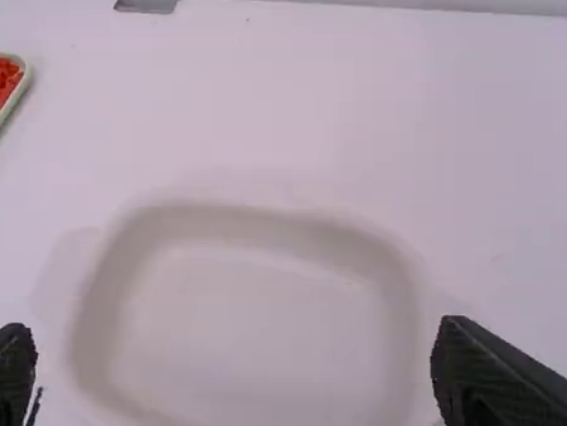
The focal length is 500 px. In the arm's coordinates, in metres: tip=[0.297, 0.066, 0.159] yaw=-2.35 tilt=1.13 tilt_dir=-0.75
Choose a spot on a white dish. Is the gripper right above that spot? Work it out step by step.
White dish: pixel (243, 327)
Spot straight below the gripper: below the image
Gap right in the image ≈ -0.009 m
Gap up in the image ≈ 0.078 m
Image right, in the arm's axes = (cos(yaw), sin(yaw)) = (cos(-2.35), sin(-2.35)) = (-0.703, -0.711)
Image up, in the arm's axes = (-sin(yaw), cos(yaw)) = (0.711, -0.703)
Move = gap right × image right + gap up × image up = -0.009 × (-0.703, -0.711) + 0.078 × (0.711, -0.703) = (0.062, -0.048) m
New position = tip + move = (0.297, 0.066) + (0.062, -0.048) = (0.359, 0.018) m
Distance to move = √(0.062² + (-0.048)²) = 0.078 m
Lined up (within 0.02 m)? 0.078 ≥ 0.02, so no
